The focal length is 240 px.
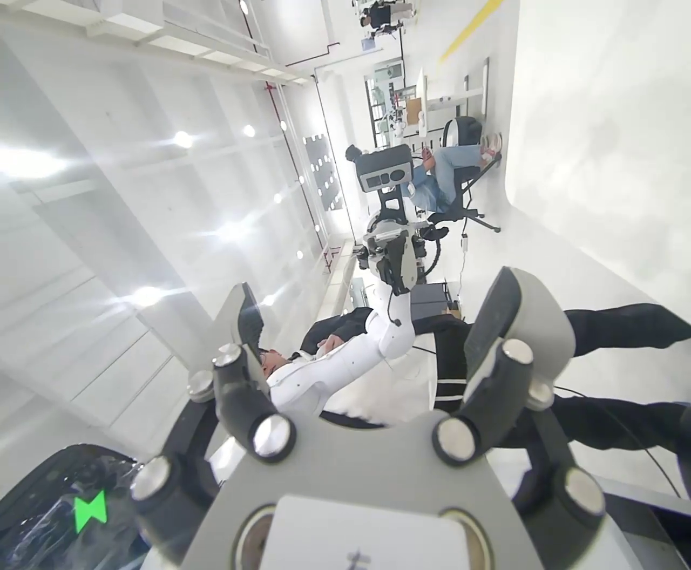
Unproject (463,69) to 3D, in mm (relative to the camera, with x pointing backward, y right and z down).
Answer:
(-2778, 1128, -2273)

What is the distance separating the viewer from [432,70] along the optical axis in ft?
13.57

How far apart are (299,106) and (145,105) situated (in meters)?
3.47

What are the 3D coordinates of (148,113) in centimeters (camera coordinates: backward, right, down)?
(-321.9, -291.7, -205.5)

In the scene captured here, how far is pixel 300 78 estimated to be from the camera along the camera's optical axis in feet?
18.42

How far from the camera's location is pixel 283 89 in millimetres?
5797

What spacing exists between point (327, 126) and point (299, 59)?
4.805 feet

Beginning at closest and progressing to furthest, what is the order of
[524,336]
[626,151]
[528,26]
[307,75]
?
[524,336], [626,151], [528,26], [307,75]

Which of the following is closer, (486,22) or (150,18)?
(486,22)

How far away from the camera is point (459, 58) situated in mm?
2875

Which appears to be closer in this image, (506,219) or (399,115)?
(506,219)

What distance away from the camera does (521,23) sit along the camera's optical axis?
0.41m

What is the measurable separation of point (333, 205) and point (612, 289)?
6192 millimetres

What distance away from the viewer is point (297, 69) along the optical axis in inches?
222.29

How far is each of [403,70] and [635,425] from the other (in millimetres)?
6501

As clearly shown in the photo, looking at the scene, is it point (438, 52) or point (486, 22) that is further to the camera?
point (438, 52)

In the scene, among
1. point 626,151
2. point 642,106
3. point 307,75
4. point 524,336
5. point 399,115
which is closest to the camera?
point 524,336

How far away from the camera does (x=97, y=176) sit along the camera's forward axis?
107.97 inches

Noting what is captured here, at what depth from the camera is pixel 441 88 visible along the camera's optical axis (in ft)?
12.39

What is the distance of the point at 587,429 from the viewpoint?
721mm

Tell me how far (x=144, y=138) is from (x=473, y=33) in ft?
13.47

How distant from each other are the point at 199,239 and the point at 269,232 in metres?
1.37

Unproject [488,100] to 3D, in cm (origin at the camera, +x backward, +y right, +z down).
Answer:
(-224.3, 113.8, -155.4)
